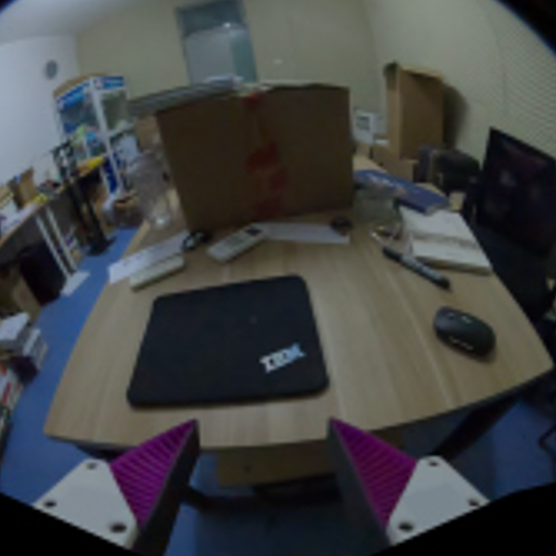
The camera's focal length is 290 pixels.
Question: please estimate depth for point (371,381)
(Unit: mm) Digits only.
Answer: 320

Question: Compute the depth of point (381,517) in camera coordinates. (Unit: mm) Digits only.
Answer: 63

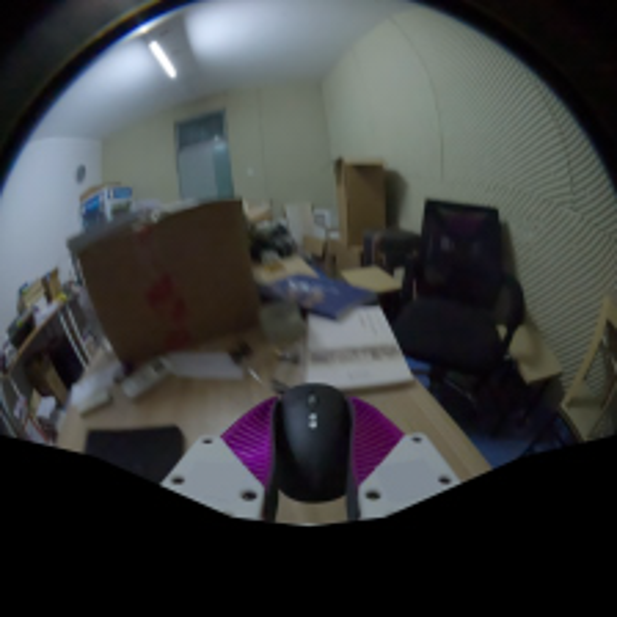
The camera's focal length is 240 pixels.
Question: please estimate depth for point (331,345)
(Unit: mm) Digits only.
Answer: 448

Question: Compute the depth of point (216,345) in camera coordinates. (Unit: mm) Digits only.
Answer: 518

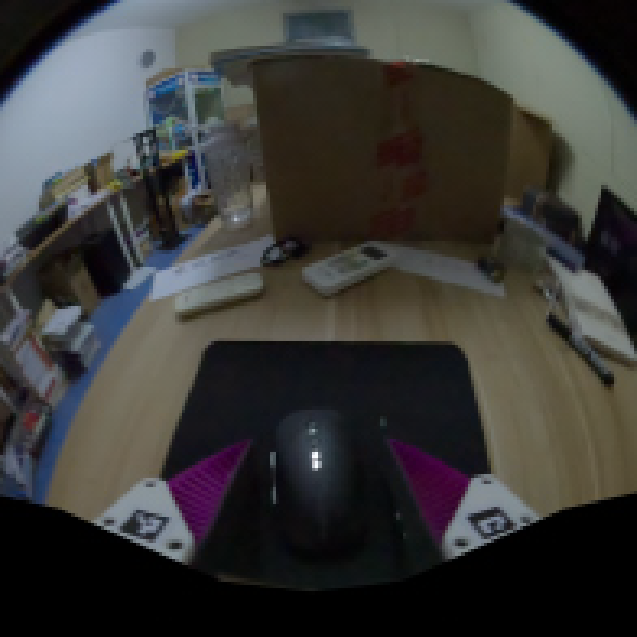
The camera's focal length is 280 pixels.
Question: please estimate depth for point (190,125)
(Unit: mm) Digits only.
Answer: 2345

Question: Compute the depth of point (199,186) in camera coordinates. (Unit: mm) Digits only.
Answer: 2721

